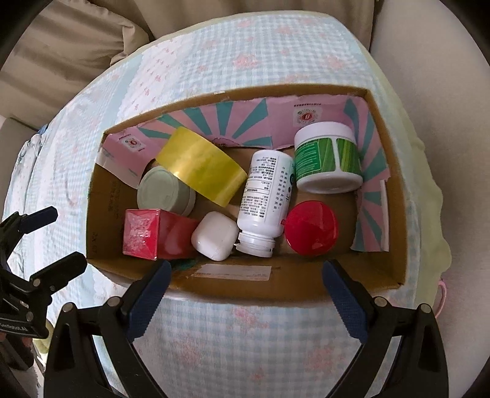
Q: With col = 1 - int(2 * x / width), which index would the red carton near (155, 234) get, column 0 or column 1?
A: Column 1
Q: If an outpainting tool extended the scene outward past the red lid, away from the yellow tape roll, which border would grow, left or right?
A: Right
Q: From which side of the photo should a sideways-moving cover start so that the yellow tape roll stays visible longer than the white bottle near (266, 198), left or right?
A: Right
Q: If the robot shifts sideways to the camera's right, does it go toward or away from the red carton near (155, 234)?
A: Away from
